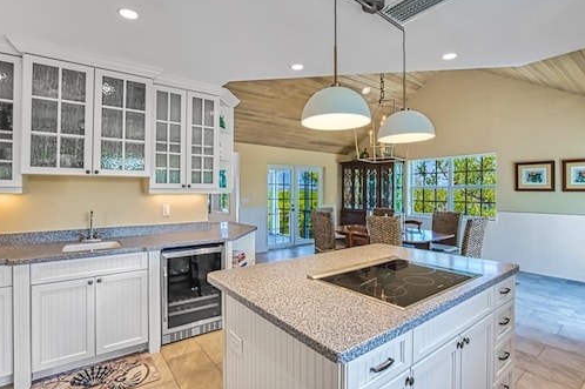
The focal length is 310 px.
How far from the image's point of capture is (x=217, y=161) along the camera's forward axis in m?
3.52

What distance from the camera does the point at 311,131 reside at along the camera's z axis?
6640mm

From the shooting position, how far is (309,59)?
107 inches

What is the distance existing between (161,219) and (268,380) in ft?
7.99

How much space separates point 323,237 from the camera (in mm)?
4883

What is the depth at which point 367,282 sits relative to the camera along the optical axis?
65.6 inches

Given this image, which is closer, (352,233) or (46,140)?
(46,140)

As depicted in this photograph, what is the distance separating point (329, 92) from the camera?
171 centimetres

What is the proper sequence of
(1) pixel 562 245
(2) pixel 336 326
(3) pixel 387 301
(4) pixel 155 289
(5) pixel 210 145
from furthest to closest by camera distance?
(1) pixel 562 245 > (5) pixel 210 145 > (4) pixel 155 289 > (3) pixel 387 301 > (2) pixel 336 326

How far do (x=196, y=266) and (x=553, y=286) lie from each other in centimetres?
505

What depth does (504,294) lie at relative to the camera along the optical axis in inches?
72.5

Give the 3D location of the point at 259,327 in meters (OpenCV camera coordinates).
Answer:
(-0.15, 0.60, 1.43)

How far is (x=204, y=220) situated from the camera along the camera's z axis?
3.69 m

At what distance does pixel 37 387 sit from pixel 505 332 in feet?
10.4

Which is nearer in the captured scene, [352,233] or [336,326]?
[336,326]

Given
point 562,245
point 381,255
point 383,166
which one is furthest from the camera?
point 383,166

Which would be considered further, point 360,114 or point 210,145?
point 210,145

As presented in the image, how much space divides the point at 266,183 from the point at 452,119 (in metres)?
4.09

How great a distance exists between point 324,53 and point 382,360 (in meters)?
2.31

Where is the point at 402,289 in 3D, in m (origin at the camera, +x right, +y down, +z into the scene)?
(0.55, 0.48, 1.54)

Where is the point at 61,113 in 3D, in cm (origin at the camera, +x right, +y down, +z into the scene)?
(-188, -66, 260)

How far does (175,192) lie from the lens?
3254 millimetres

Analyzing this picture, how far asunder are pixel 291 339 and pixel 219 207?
5024 millimetres
